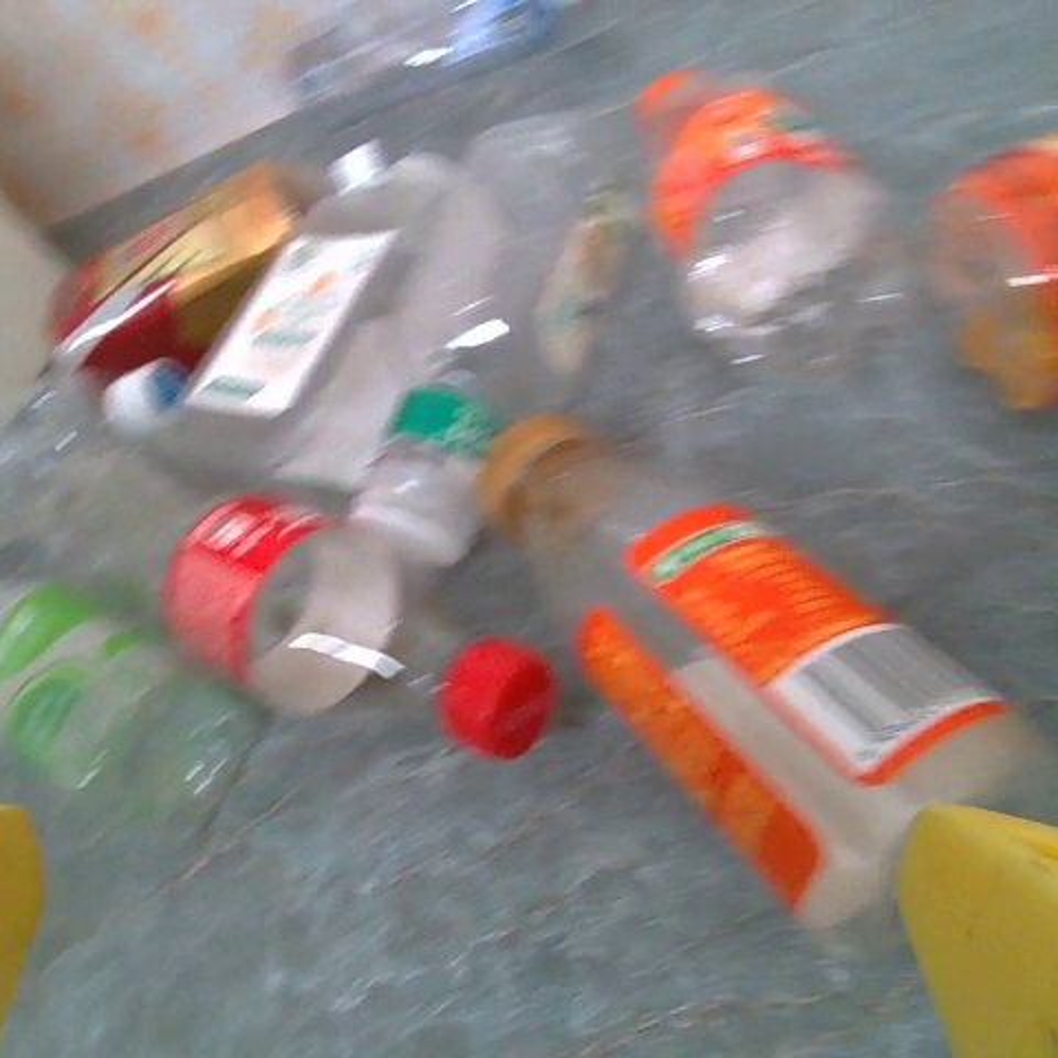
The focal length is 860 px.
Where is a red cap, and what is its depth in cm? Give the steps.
Pixel: (499, 684)
Edge pixels: (472, 749), (523, 646)
Apparent size = √((523 - 472)² + (749 - 646)²) = 115 px
Real size ≈ 2.9 cm
Distance from the camera = focal length · real size / apparent size = 860 · 2.9 / 115 = 21.7 cm
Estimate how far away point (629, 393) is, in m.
0.303
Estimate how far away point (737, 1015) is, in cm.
19.4
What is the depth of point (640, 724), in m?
0.196
